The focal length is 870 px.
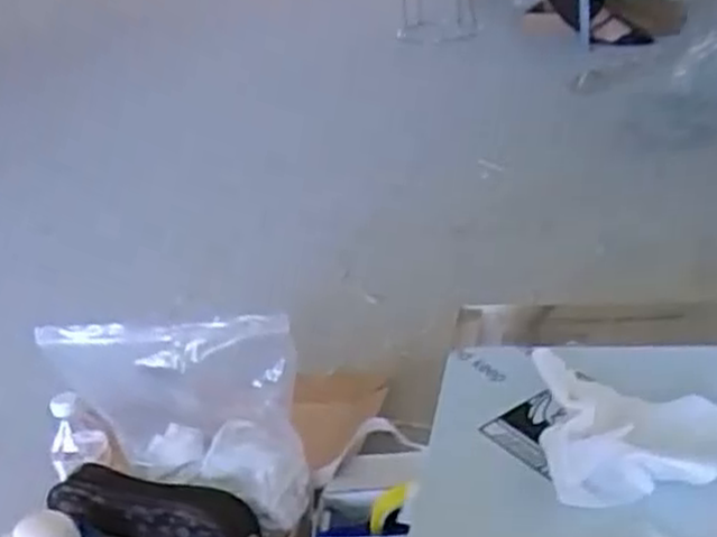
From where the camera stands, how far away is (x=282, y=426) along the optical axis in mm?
1019

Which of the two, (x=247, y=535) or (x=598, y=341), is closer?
(x=598, y=341)

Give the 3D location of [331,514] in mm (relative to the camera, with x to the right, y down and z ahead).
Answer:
(-31, 290, 1031)

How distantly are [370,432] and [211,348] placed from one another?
285 millimetres

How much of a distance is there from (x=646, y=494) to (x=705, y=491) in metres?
0.032

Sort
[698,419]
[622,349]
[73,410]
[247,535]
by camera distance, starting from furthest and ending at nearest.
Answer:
[73,410] > [247,535] > [622,349] > [698,419]

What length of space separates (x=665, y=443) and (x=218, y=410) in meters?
0.644

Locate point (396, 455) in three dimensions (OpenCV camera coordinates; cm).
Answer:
(5.0, 24.6, 114.0)

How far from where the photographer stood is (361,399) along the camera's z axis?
1347 millimetres

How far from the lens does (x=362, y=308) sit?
1.743 m

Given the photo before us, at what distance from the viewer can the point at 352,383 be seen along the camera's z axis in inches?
53.74

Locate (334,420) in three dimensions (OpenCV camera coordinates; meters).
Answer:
(-0.035, 0.237, 1.354)

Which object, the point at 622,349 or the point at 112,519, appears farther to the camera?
the point at 112,519

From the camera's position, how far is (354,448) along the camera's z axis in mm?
1156

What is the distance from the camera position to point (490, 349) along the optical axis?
2.073 ft

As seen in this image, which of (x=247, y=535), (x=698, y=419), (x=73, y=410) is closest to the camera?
(x=698, y=419)

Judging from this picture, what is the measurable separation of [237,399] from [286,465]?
3.89 inches

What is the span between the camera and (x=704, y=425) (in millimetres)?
512

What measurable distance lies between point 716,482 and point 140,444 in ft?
2.538

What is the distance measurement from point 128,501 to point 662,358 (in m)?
0.650

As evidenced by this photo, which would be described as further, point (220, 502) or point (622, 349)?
point (220, 502)

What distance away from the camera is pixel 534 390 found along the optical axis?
1.876 ft

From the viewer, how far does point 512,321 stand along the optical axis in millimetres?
667
